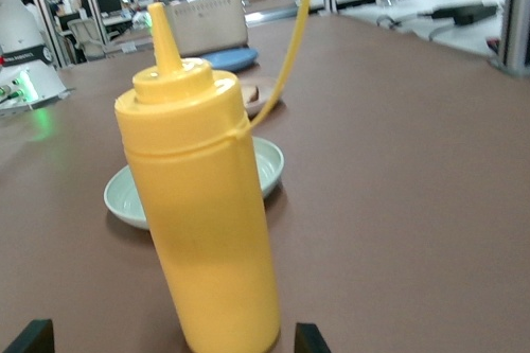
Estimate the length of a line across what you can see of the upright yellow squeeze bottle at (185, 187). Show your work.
Actual span ~ 5.9 cm
Edge pixels: (141, 199), (257, 169)
Apparent span = sqrt((257 - 141)**2 + (199 - 169)**2) = 120 px
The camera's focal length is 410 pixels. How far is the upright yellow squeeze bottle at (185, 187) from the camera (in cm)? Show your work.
Distance from the camera = focal length * actual span / apparent span = 410 * 5.9 / 120 = 20.2 cm
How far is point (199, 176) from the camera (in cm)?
18.4
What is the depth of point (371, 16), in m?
1.335
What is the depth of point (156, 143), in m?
0.177
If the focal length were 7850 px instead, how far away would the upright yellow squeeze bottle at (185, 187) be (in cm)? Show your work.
Distance from the camera = focal length * actual span / apparent span = 7850 * 5.9 / 120 = 386.0 cm
